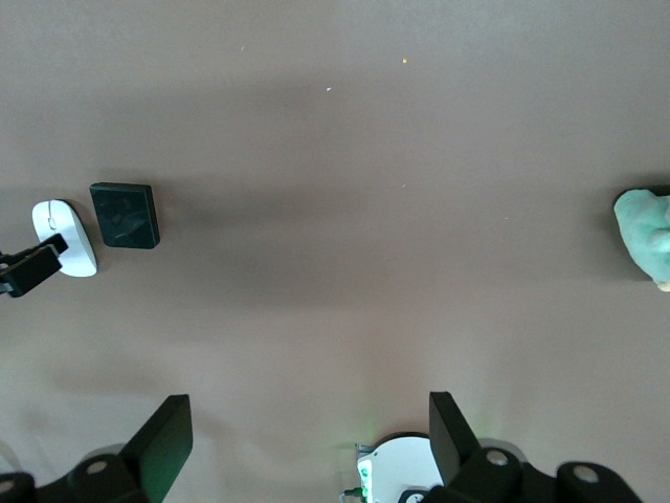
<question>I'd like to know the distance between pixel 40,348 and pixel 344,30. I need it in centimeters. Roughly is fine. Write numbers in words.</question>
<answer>Sixty-seven centimetres</answer>
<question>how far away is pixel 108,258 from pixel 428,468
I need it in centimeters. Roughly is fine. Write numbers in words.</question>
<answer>Fifty-seven centimetres</answer>
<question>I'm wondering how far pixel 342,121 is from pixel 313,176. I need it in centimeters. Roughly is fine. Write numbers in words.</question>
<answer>Seven centimetres</answer>
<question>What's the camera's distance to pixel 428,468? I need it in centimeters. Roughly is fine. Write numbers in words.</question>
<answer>Sixty-three centimetres</answer>
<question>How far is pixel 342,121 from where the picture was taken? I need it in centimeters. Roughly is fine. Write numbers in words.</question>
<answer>Forty-five centimetres</answer>
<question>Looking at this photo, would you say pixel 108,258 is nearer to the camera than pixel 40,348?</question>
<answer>Yes</answer>
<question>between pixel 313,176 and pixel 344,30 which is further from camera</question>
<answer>Pixel 313,176</answer>
